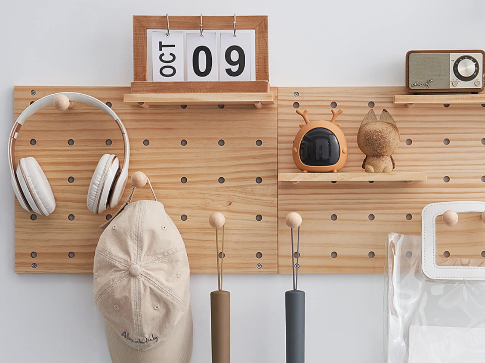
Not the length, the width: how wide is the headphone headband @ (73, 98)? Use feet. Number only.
0.6

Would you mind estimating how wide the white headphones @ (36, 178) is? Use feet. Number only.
0.6

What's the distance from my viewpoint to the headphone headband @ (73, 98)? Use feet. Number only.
4.1

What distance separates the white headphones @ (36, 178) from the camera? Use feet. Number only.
4.0

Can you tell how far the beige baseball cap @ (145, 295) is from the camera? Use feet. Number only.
3.9

